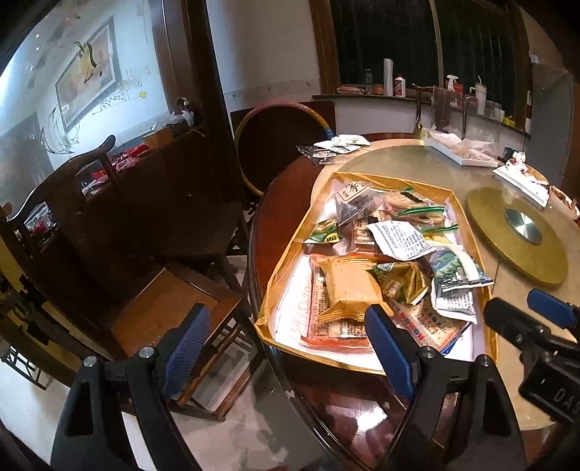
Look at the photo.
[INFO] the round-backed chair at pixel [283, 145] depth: 1562 millimeters.
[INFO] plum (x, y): Plum not visible.
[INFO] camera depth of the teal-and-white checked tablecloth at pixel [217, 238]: Can't see any teal-and-white checked tablecloth.
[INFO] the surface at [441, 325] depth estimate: 161 millimeters.
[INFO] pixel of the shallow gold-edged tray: [328, 186]
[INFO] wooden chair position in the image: [156, 311]
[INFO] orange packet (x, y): [350, 286]
